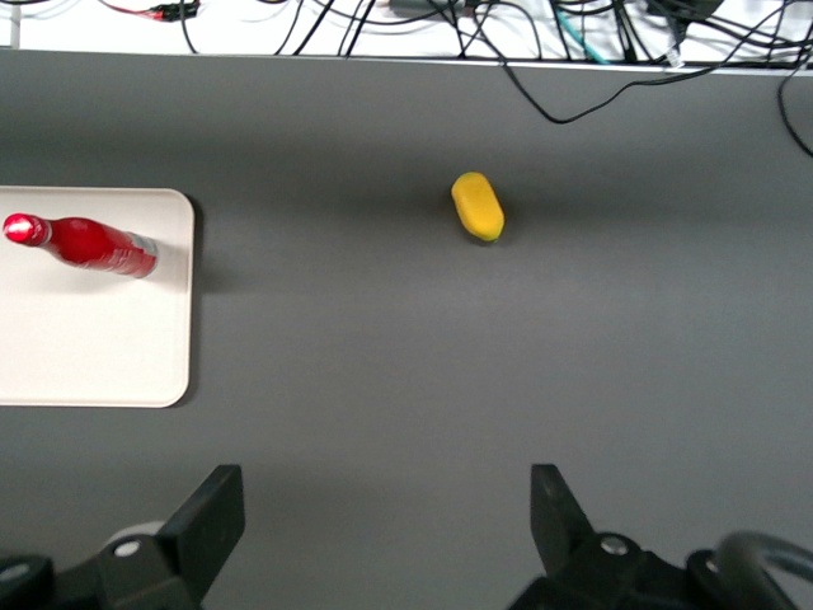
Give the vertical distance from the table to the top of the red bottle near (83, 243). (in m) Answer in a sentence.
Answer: Its top is 0.184 m up.
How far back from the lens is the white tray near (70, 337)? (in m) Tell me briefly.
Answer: Somewhere near 0.596 m.
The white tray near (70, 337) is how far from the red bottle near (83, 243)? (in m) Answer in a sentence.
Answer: It comes to 0.189 m.
